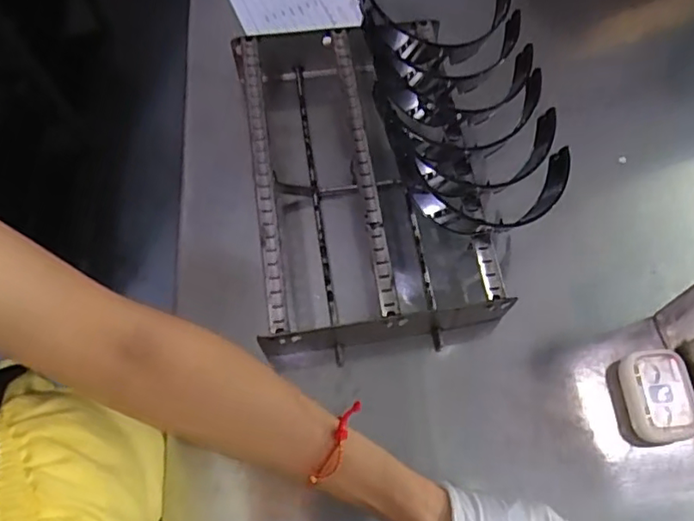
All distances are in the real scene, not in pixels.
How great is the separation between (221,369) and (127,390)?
52 millimetres

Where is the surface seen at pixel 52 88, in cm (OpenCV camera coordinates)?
(-60.3, -35.3, 128.2)

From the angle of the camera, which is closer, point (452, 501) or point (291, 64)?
point (452, 501)

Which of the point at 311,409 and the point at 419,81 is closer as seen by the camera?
the point at 311,409

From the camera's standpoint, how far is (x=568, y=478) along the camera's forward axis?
1.558ft

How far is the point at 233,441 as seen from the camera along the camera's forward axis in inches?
14.62

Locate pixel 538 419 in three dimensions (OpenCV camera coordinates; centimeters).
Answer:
(16.1, 13.3, 49.4)

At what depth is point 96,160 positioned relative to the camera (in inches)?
53.36

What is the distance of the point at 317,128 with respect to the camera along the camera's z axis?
0.589 m

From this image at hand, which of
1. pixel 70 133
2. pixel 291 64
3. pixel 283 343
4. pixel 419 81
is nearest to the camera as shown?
pixel 283 343

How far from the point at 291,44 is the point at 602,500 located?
0.519 meters

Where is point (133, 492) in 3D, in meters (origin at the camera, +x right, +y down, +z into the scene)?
(-0.140, 0.153, 0.413)

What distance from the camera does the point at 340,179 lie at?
56.1 centimetres

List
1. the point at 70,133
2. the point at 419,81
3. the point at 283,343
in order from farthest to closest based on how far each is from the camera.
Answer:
1. the point at 70,133
2. the point at 419,81
3. the point at 283,343

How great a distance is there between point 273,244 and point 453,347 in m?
0.191

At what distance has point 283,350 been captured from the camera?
487 millimetres

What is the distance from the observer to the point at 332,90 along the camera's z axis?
0.587 meters

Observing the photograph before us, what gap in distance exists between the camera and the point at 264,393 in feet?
1.239

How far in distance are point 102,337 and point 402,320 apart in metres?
0.220

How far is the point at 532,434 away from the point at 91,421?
0.333 m

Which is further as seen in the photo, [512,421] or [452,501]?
[512,421]

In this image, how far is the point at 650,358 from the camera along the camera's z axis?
1.599ft

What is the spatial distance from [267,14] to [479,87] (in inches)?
11.29
